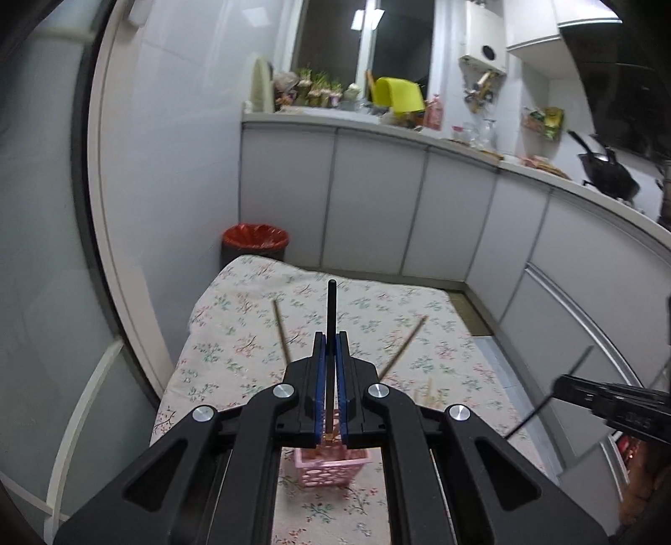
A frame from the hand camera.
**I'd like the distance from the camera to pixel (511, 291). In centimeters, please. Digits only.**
92.6

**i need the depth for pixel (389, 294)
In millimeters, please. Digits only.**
664

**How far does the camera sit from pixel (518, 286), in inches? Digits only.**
34.8

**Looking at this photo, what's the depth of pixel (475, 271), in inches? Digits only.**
48.1

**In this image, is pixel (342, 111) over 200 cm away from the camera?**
no

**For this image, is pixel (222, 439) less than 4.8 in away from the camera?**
yes

